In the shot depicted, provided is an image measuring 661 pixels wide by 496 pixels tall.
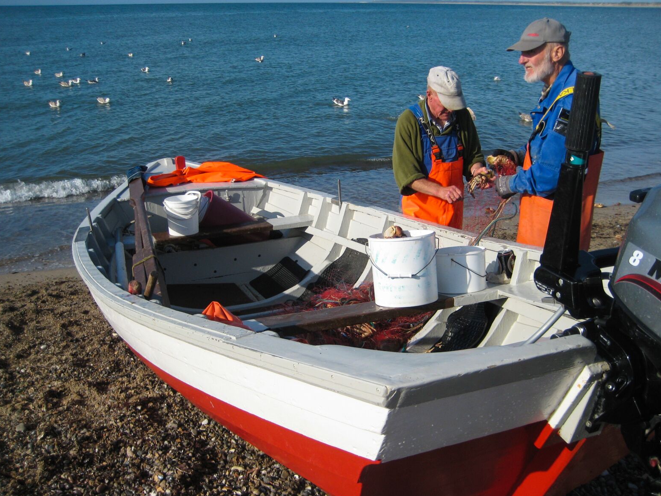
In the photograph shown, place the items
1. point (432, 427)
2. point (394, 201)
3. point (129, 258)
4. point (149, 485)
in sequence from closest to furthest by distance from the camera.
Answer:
point (432, 427) < point (149, 485) < point (129, 258) < point (394, 201)

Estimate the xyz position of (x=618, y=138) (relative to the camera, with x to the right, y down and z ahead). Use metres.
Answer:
(8.59, -3.27, 16.30)

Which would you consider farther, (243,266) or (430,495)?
(243,266)

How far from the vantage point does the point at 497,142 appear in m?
15.9

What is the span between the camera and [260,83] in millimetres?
24795

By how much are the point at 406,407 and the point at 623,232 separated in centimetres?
781

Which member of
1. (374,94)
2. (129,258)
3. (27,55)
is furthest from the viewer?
(27,55)

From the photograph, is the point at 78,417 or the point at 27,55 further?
the point at 27,55

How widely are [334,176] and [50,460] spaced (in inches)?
410

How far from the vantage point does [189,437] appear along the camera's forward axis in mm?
3840

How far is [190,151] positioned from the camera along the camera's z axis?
15.2m

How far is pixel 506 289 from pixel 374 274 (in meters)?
0.97

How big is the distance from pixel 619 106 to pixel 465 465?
2158cm

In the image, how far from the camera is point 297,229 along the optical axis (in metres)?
5.85

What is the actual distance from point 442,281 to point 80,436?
2746 millimetres

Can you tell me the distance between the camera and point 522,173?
3.73 meters

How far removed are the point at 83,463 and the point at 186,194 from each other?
2549mm

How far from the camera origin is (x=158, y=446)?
3.72 metres

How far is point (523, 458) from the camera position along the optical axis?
2.63m

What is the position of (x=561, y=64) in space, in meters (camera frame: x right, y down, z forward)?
(1.56, -1.24, 3.67)

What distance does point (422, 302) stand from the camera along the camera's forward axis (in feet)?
10.5

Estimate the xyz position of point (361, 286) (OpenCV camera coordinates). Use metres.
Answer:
(0.27, 0.33, 4.68)

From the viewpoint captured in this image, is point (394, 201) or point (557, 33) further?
point (394, 201)
